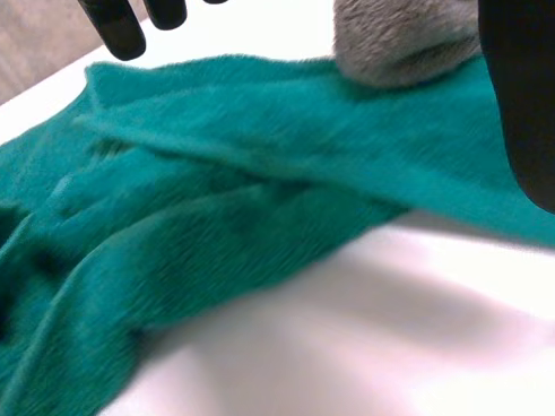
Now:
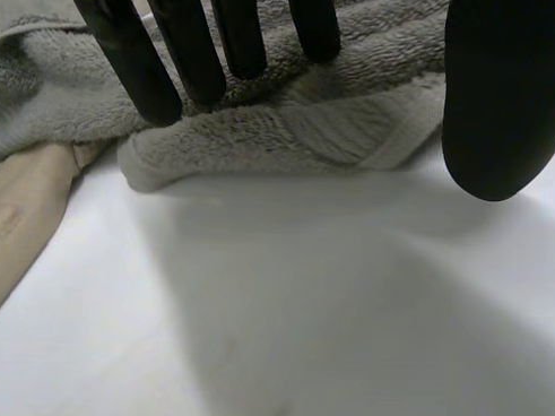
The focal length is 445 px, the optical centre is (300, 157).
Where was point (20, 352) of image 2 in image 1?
out of view
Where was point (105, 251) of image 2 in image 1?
out of view
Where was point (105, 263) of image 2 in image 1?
out of view
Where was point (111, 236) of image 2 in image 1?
out of view
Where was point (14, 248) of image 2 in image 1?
out of view
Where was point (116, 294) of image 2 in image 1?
out of view
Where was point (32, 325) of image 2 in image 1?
out of view
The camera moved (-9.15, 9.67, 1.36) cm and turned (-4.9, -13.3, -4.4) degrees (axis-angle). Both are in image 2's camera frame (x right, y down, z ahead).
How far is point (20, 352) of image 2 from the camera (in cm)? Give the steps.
Match in image 1: out of view, so can't triangulate
Depth ≈ 15.6 cm
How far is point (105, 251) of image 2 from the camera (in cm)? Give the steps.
Match in image 1: out of view, so can't triangulate
Depth ≈ 17.9 cm
